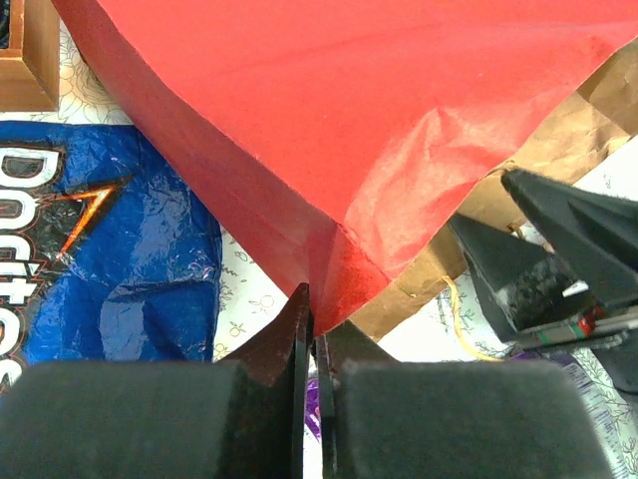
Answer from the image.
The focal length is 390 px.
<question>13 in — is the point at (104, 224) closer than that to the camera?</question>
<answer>Yep.</answer>
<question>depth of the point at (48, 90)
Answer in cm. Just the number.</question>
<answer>23.5</answer>
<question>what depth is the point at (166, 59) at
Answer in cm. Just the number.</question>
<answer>11.9</answer>
